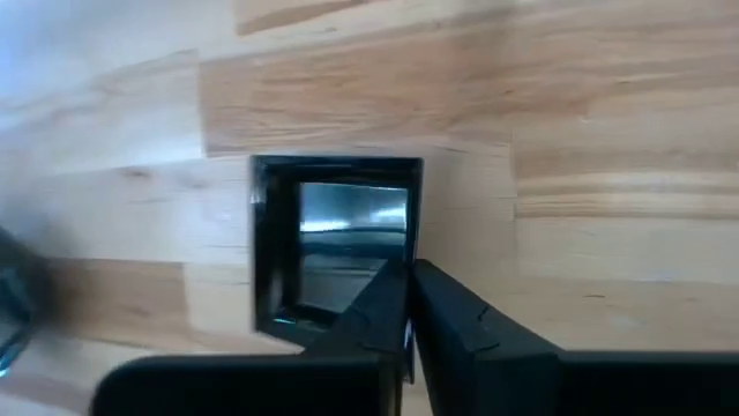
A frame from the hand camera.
**Between the surface at [299, 29] and the small square plate seen at [337, 246], what's the distance? A rough figure will do.**
My estimate is 78 mm.

**Distance from the surface at [118, 26] to the surface at [325, 99]? A rough figure will do.**
Somewhere around 116 mm.

**Which is farther out, the surface at [325, 99] or the surface at [111, 29]?**
The surface at [111, 29] is further away.

**Does the surface at [118, 26] appear closer to the camera than the small square plate seen at [337, 246] in this picture? True or false?**
false

**Estimate the camera's range to the surface at [266, 22]. A rough figure will do.**
Roughly 137 mm.

**Straight-line distance, the surface at [550, 335] to the surface at [111, 29]? A rough figure will do.**
I'd say 220 mm.

**Straight-line distance, the surface at [266, 22] to the surface at [38, 28]? A rough figure will do.**
About 146 mm apart.

**which is nearer, the surface at [550, 335] or the surface at [38, 28]**
That's the surface at [550, 335].

